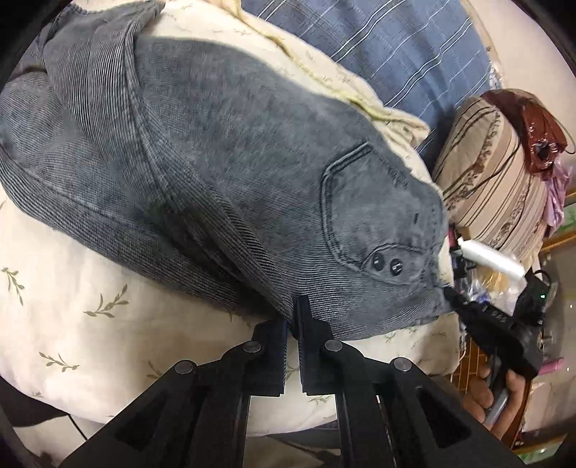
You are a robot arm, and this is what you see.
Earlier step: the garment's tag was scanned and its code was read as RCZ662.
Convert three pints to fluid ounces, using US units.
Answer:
Three US pints equal 48 US fluid ounces.
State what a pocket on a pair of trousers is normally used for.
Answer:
Holding small personal items
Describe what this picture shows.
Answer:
A wide-angle view shows black gripper fingers over a grey denim garment on a cream, leaf-patterned cloth, with a striped cushion-like item and a hand holding a black device at the right.
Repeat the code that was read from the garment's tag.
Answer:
The code read from the tag was RCZ662.
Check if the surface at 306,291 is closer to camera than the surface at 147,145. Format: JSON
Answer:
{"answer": false}
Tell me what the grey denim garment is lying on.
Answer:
A cream fabric with leafy sprigs
